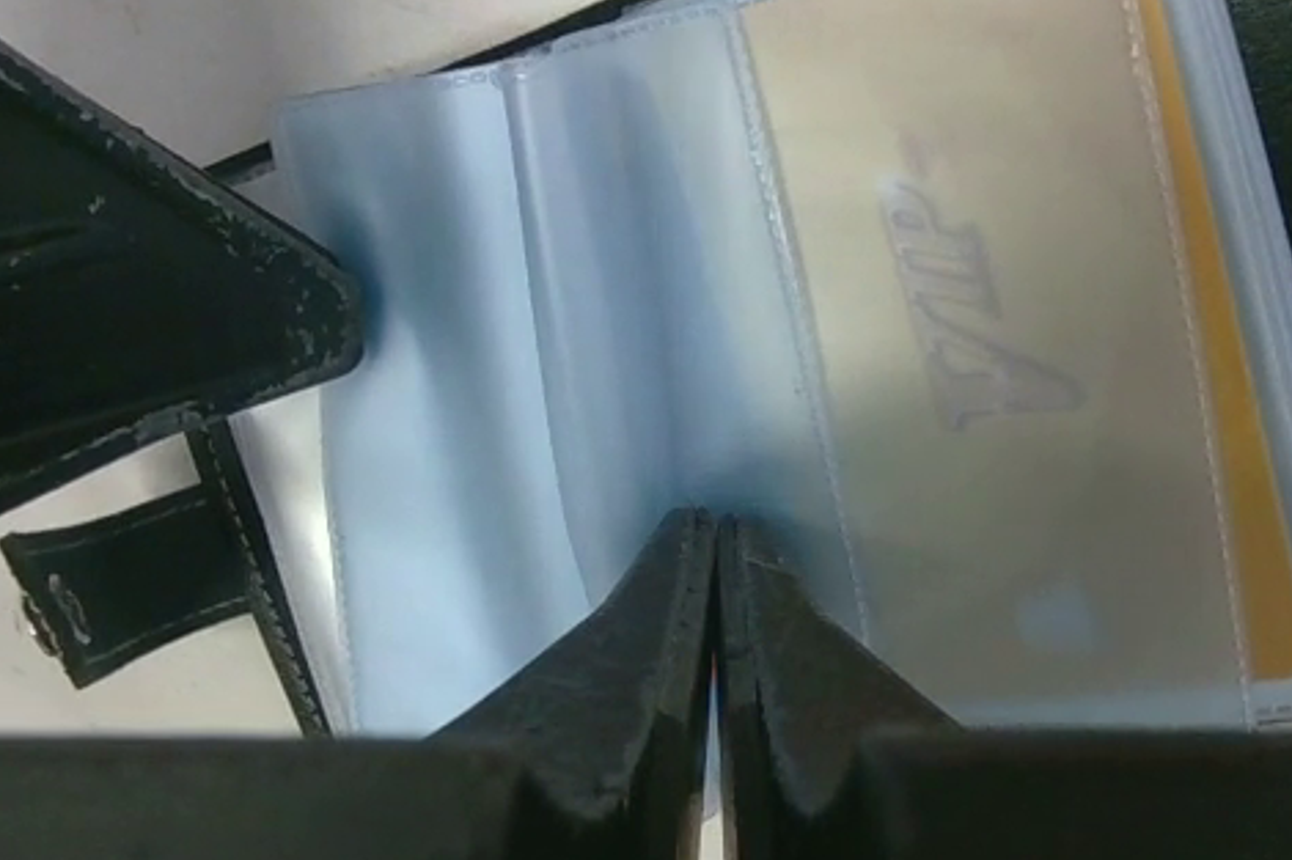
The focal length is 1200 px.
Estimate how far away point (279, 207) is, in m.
0.161
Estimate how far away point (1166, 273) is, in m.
0.125
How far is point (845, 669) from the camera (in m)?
0.092
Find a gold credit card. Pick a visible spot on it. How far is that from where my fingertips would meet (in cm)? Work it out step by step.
Where the fingertips would meet: pixel (711, 537), depth ≈ 14.9 cm
Gold credit card: pixel (960, 56), depth ≈ 12.6 cm
Forward = object depth − fingertip depth = 12.6 − 14.9 = -2.3 cm
Right of the fingertips ≈ 2.7 cm
Down from the fingertips ≈ -5.4 cm
Distance = √(forward² + right² + down²) = √((-2.3)² + 2.7² + (-5.4)²) = 6.5 cm
